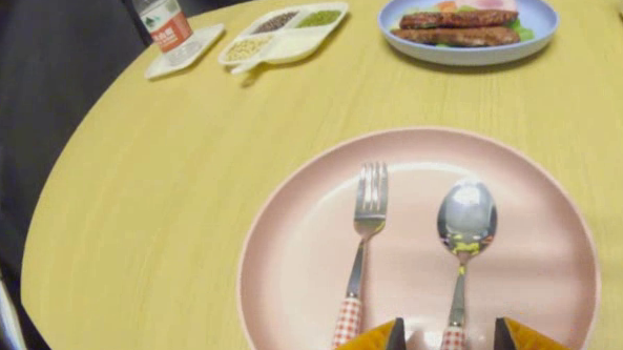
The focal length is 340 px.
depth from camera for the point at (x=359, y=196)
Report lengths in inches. 9 in
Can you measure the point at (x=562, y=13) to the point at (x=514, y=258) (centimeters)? 41 cm
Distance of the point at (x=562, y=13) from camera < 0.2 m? No
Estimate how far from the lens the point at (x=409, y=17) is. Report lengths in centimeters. 31 cm
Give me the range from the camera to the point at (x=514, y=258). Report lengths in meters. 0.16 m
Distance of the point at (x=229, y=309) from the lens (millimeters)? 208 mm
